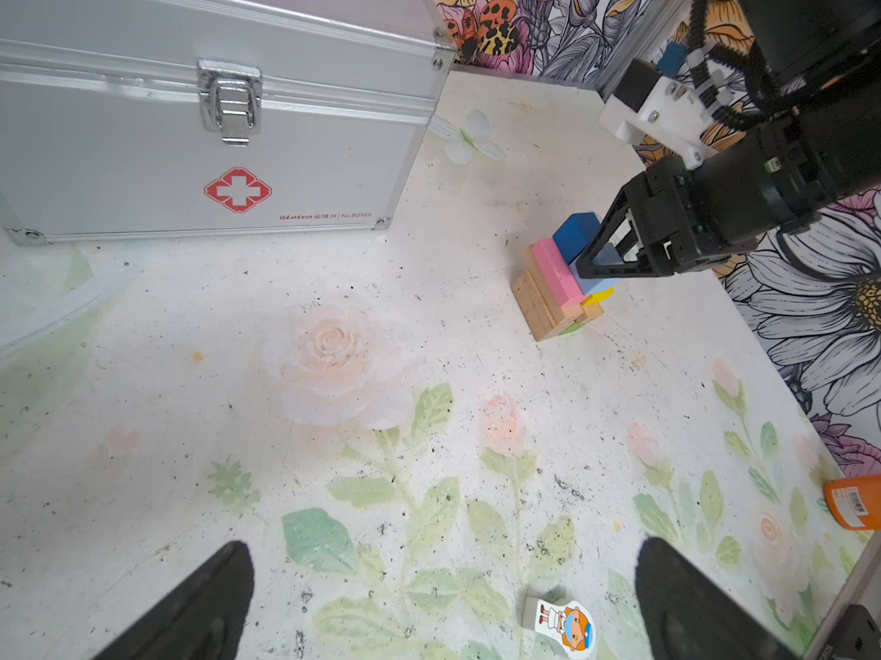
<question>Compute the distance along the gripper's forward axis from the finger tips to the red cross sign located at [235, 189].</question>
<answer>About 224 millimetres, forward only.</answer>
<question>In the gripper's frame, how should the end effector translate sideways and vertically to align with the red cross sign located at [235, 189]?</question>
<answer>You'd move 140 millimetres left and 52 millimetres up.</answer>
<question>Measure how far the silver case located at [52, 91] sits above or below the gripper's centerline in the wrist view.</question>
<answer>101 millimetres up relative to the gripper axis.</answer>
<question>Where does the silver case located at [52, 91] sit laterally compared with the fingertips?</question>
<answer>Around 181 millimetres left.</answer>
